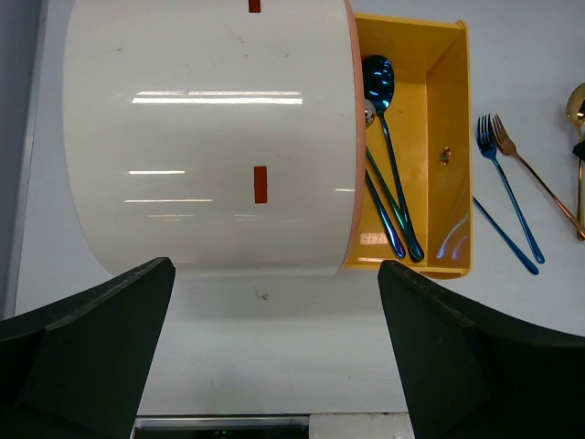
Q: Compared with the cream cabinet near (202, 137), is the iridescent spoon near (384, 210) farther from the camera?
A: yes
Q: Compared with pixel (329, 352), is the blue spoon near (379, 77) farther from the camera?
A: no
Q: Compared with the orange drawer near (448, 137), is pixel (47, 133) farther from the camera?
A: yes
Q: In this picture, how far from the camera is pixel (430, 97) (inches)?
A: about 14.5 in
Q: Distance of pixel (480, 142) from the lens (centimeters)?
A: about 48.0 cm
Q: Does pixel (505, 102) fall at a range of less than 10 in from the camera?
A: no
